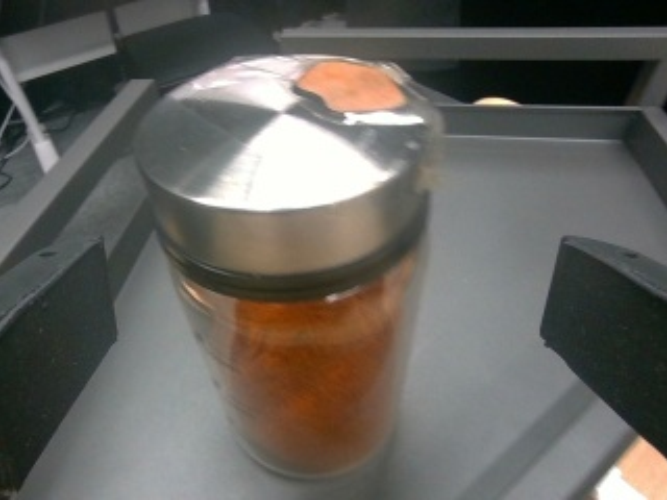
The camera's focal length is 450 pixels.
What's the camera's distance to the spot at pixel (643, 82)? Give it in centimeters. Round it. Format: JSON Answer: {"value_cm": 25}
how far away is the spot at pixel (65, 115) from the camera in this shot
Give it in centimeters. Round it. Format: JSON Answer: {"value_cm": 203}
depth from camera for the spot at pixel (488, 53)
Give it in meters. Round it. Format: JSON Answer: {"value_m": 0.28}
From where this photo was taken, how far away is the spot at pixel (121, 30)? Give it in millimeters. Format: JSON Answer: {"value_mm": 1696}
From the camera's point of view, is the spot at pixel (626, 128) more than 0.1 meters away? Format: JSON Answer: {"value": true}
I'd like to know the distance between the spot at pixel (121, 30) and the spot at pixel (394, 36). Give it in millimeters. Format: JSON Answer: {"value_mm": 1803}
